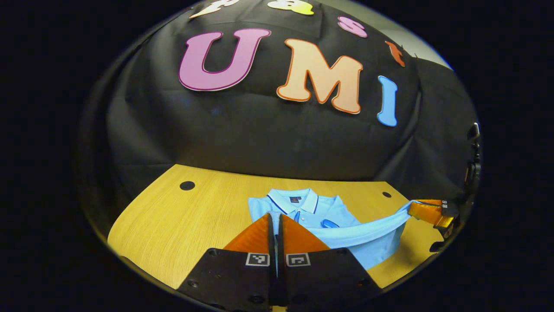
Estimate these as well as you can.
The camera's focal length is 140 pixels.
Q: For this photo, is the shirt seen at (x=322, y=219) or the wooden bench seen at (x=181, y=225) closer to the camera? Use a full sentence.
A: Of the shirt seen at (x=322, y=219) and the wooden bench seen at (x=181, y=225), the one in front from the camera's view is the wooden bench.
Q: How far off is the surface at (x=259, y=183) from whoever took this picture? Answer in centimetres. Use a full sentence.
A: The range from the camera to the surface at (x=259, y=183) is 47.9 cm.
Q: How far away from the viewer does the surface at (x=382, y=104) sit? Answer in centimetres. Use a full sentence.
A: The surface at (x=382, y=104) lies at roughly 42.3 cm from the camera.
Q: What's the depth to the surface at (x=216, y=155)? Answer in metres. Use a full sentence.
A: The camera is separated from the surface at (x=216, y=155) by 0.460 m.
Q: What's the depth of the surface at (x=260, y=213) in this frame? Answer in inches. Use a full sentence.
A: The distance between the lens and the surface at (x=260, y=213) is 12.8 in.
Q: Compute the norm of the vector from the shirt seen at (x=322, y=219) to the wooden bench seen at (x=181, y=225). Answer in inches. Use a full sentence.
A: The shirt seen at (x=322, y=219) and the wooden bench seen at (x=181, y=225) sit about 14.4 in from each other.
